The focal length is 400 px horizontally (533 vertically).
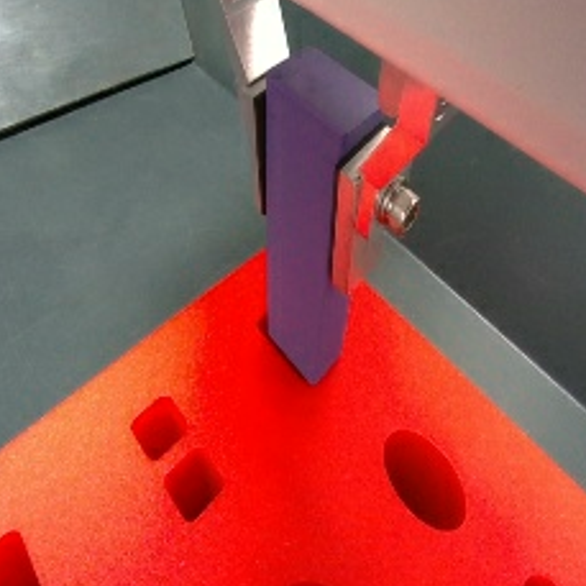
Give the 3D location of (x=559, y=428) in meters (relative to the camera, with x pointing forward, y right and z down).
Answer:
(0.239, 0.162, 0.062)

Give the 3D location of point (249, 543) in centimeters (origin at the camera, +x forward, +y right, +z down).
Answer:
(14.7, -1.6, 7.0)

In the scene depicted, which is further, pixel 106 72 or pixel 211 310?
pixel 106 72

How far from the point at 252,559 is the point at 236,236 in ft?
0.639

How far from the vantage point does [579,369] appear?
0.246 meters

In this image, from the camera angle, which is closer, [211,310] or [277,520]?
[277,520]

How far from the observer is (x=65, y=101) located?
368 mm

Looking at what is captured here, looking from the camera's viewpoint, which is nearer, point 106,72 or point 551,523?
point 551,523

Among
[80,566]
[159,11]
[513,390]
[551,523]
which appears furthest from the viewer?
[159,11]

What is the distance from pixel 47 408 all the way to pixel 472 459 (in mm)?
222

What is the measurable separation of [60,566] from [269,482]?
0.077 meters

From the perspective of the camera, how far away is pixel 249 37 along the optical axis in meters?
0.126

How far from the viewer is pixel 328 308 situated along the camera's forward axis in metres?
0.157

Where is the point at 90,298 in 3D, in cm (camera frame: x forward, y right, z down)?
(26.4, -13.4, 0.3)

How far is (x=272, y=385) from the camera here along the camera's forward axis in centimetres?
18.3

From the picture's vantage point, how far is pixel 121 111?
382mm

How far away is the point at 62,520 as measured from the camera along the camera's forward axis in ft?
0.478

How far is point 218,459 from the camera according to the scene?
163 mm

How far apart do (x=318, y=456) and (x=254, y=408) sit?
32 millimetres

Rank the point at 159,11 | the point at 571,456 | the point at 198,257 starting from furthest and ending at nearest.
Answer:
the point at 159,11
the point at 198,257
the point at 571,456

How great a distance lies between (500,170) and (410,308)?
0.287 ft

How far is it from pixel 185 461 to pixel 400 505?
89mm

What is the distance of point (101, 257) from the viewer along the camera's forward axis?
0.932 ft
